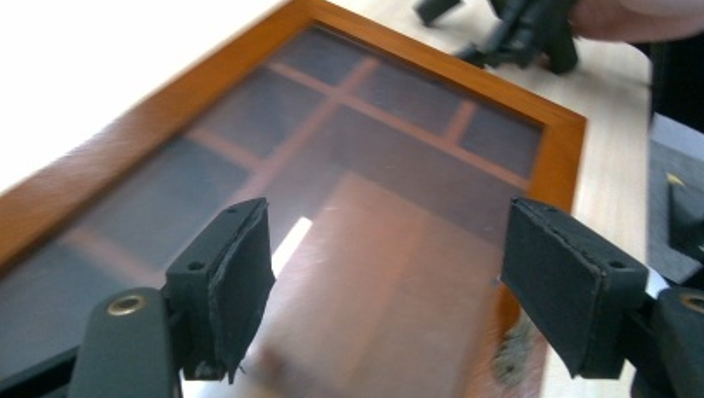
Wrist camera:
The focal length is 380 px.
Prompt: What distance separates the point at (52, 63) from the camera, in inches?
Response: The point at (52, 63) appears at a camera distance of 9.7 inches.

Prompt: the depth at the point at (469, 54), in inches?
Response: From the lens, the point at (469, 54) is about 11.2 inches away.

Prompt: From the viewpoint of this shot, is the point at (547, 80) under 6 inches away? (Y/N)
Response: N

Prompt: What distance is the point at (45, 121) from the camera at, in inches?
Response: The picture puts the point at (45, 121) at a depth of 8.7 inches.

Prompt: In the actual world, the point at (521, 18) is how far from the point at (469, 54), in inches?
Response: A string stretched from the point at (521, 18) to the point at (469, 54) would measure 1.7 inches.

Prompt: In three-dimensional space, how far apart are the point at (52, 63) and the point at (642, 222), in inches?
Response: The real-world distance between the point at (52, 63) and the point at (642, 222) is approximately 16.4 inches.

